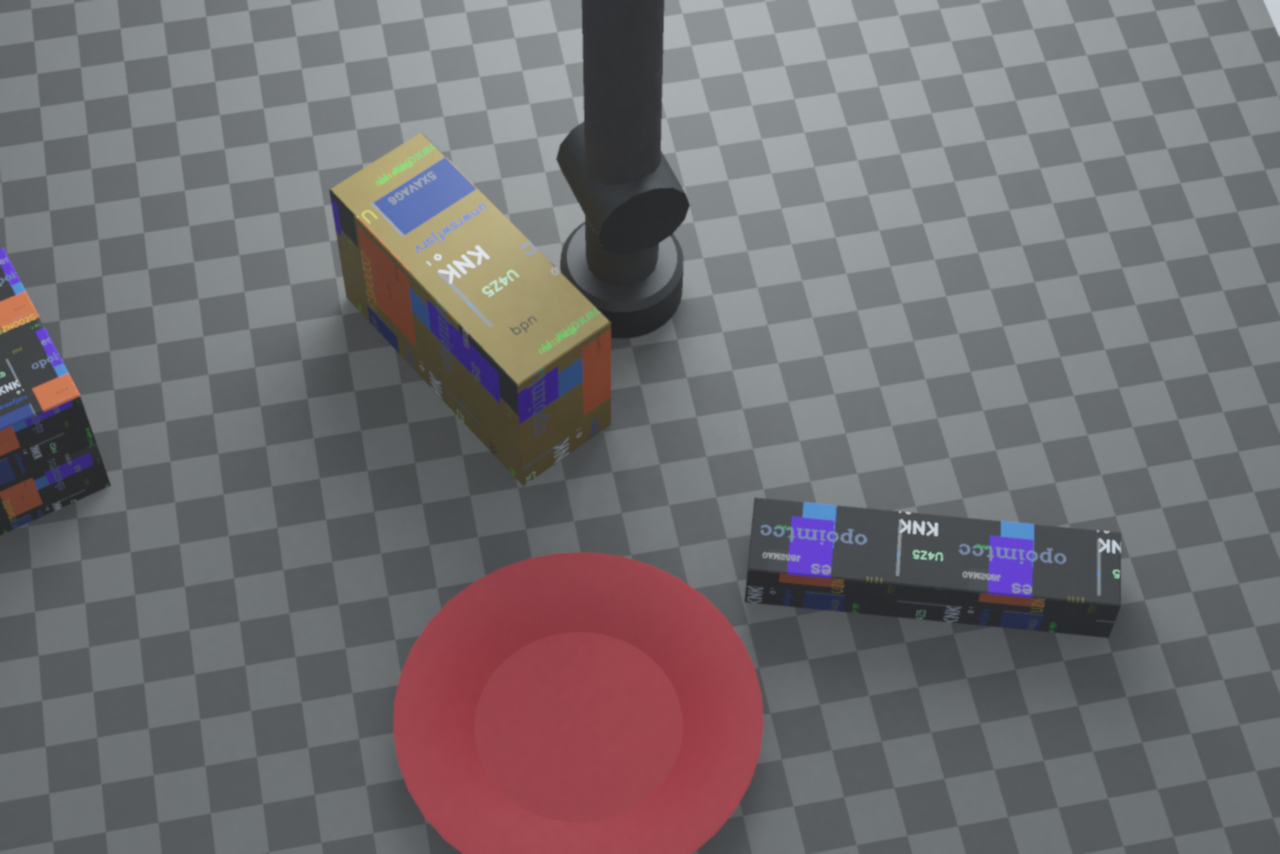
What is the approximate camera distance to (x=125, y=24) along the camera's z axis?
1.531 metres

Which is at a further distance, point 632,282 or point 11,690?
point 632,282

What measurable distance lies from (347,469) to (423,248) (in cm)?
13.7

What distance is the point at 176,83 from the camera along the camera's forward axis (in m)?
1.506

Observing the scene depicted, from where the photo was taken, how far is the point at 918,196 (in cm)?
146.6

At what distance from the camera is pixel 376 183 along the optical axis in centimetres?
133.7

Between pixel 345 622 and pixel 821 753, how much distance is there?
10.38 inches

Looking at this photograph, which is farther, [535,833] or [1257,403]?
[1257,403]

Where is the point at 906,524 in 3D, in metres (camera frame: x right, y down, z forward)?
(0.142, 0.052, 1.304)

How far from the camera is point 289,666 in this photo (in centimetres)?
129.8

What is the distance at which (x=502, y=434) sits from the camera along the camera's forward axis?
133.4 centimetres

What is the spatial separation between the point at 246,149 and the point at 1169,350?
56.2 cm

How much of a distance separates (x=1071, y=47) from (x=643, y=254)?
0.344 metres

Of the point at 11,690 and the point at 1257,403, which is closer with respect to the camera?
the point at 11,690

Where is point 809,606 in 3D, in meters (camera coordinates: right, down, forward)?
(0.091, 0.097, 1.316)

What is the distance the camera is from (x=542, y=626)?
1305 mm

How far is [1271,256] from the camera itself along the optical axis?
1.446 meters
